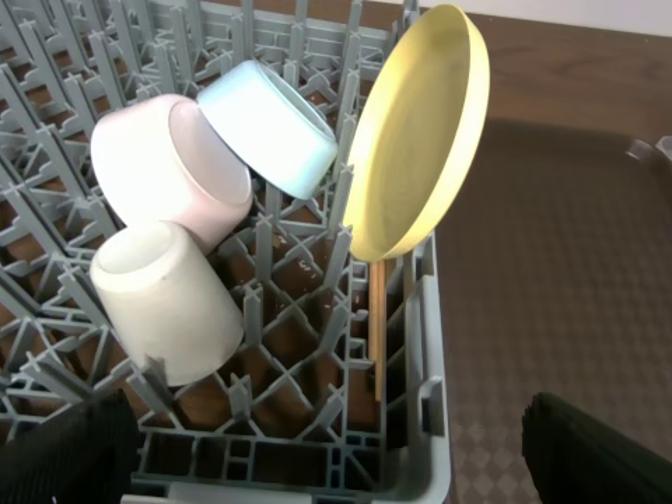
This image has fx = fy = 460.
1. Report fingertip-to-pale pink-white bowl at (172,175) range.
around 0.222 metres
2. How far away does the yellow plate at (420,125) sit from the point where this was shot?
around 0.350 metres
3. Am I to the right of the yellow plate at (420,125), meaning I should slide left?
no
